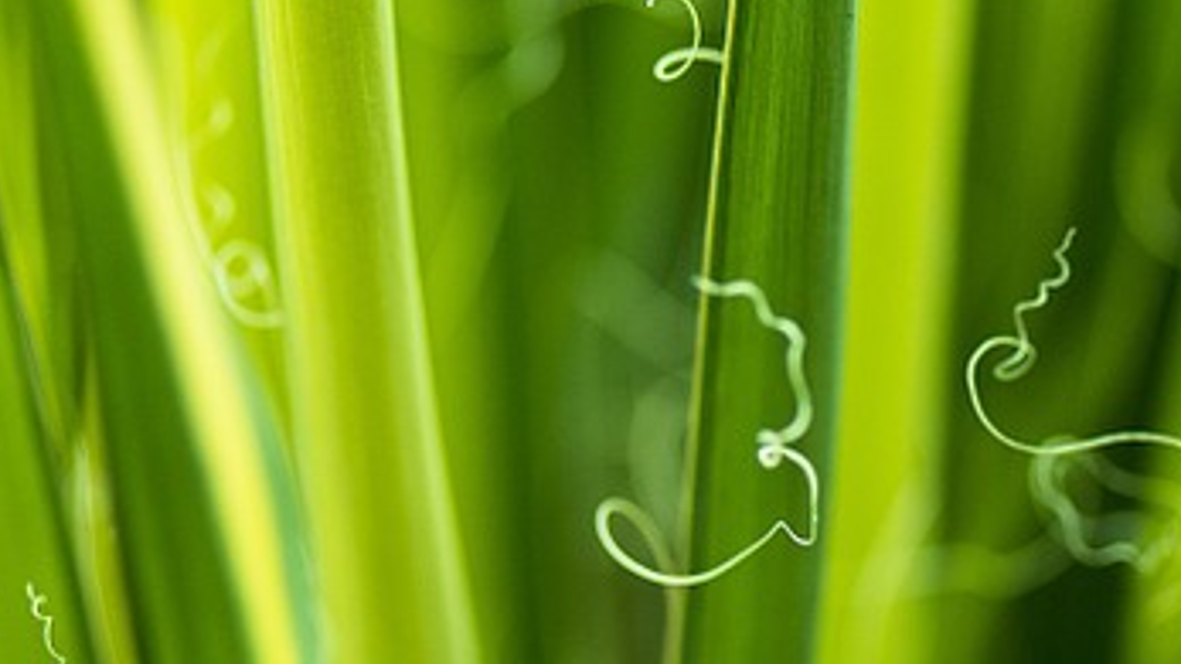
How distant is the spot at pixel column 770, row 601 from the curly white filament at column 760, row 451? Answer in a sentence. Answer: The curly white filament at column 760, row 451 and the spot at pixel column 770, row 601 sit about 2.0 cm from each other.
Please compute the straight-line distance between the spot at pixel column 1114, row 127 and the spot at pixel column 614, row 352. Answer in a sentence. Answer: The estimated distance from the spot at pixel column 614, row 352 to the spot at pixel column 1114, row 127 is 8.9 cm.
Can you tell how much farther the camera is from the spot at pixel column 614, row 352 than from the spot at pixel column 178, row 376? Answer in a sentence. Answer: The camera's distance to the spot at pixel column 614, row 352 is greater than its distance to the spot at pixel column 178, row 376 by 11.6 cm.
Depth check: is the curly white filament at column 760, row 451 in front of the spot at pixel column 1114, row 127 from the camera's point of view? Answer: Yes.
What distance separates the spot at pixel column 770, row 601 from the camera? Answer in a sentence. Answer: Along the camera's viewing axis, the spot at pixel column 770, row 601 is 38.3 cm out.
